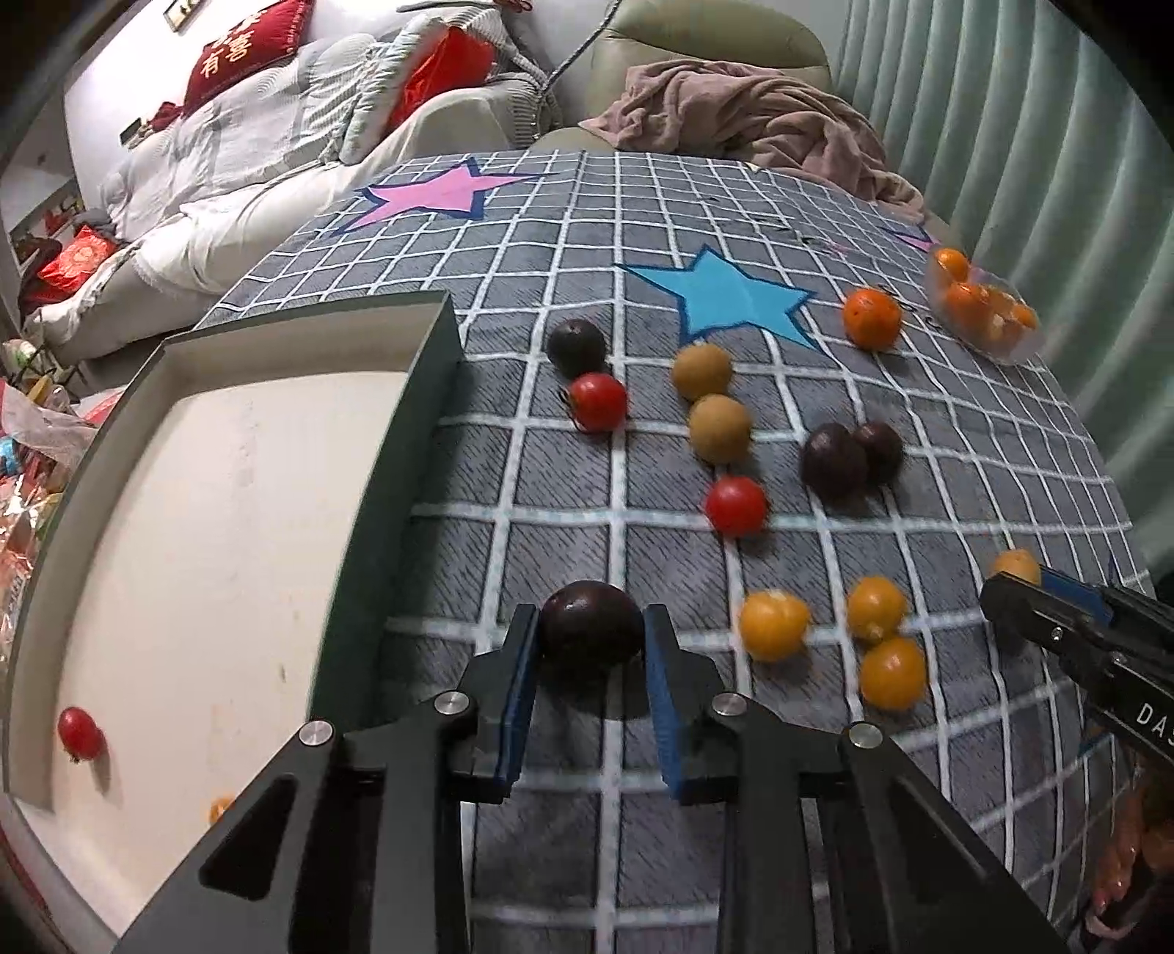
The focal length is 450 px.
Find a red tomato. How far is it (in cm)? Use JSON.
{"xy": [735, 501], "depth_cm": 14.3}
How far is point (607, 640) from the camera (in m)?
0.111
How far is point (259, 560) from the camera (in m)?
0.136
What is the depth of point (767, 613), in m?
0.119
